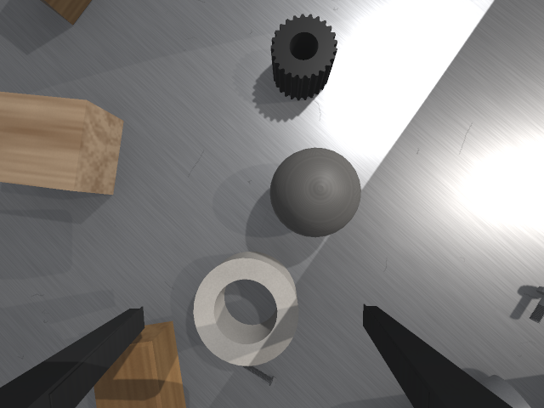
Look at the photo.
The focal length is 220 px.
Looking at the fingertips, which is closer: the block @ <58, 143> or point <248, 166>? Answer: That's point <248, 166>.
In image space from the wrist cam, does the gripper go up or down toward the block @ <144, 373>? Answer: Move down in the image.
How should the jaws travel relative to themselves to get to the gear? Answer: Move the gripper 2.5 centimeters to the right, 13.2 centimeters up and 3.7 centimeters forward.
